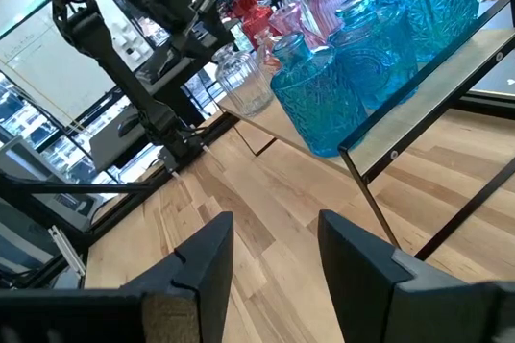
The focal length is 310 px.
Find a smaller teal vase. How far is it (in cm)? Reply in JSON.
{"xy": [319, 99], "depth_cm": 25.7}
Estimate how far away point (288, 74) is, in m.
0.263
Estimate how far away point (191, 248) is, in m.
0.075
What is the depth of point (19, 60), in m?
2.752
